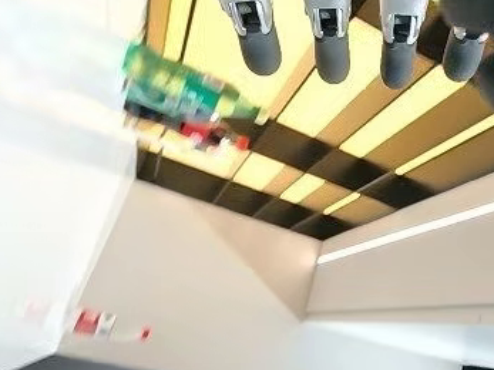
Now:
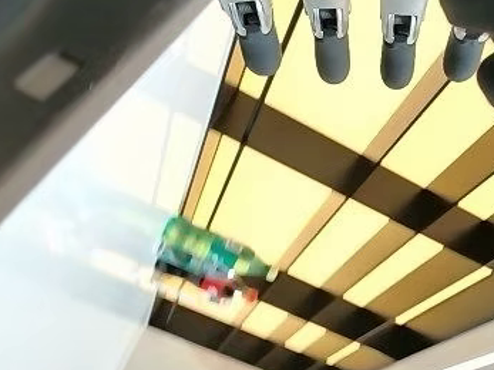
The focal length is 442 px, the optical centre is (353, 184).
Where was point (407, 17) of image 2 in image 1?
on the gripper
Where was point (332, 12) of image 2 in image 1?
on the gripper
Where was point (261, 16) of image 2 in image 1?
on the gripper
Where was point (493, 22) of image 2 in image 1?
on the gripper
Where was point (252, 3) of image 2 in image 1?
on the gripper
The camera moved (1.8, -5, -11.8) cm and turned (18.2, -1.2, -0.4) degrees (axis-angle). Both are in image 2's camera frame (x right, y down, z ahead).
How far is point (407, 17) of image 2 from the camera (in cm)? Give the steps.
Match in image 1: it moves with the camera, so can't triangulate
Depth by eye ~ 15.8 cm
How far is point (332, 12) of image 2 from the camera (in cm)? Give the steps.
Match in image 1: it moves with the camera, so can't triangulate
Depth by eye ~ 15.5 cm
